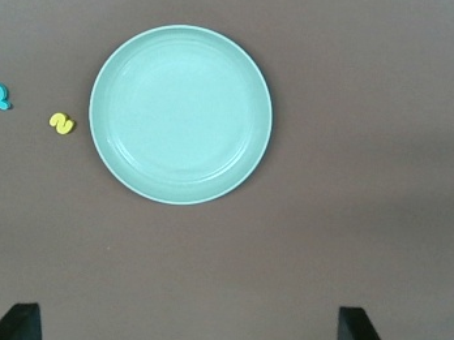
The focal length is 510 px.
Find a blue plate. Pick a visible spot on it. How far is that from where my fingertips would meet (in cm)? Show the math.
Where the fingertips would meet: at (194, 318), depth ≈ 16.4 cm
Blue plate: at (179, 113), depth ≈ 56.7 cm
Ahead = object depth - fingertip depth = 56.7 - 16.4 = 40.3 cm
Right of the fingertips ≈ -4.3 cm
Down from the fingertips ≈ -8.3 cm
Total distance = √(ahead² + right² + down²) = √(40.3² + (-4.3)² + (-8.3)²) = 41.4 cm
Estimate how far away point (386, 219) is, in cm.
60.0
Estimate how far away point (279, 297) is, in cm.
62.1
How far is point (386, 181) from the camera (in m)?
0.590
